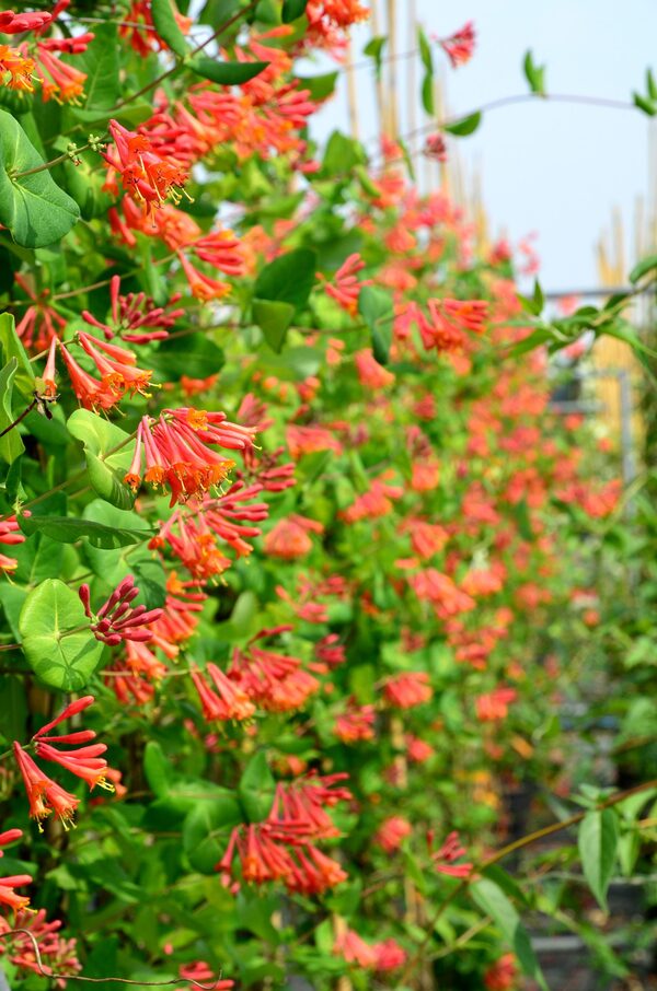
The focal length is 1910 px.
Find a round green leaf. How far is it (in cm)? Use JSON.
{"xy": [58, 637], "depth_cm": 92.1}
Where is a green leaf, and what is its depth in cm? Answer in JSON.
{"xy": [82, 531], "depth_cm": 88.9}
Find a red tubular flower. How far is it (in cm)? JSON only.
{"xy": [186, 451], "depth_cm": 86.6}
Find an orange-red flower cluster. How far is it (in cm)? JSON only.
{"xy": [67, 759], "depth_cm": 89.5}
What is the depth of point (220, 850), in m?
1.211
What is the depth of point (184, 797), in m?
1.228
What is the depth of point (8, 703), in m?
1.046
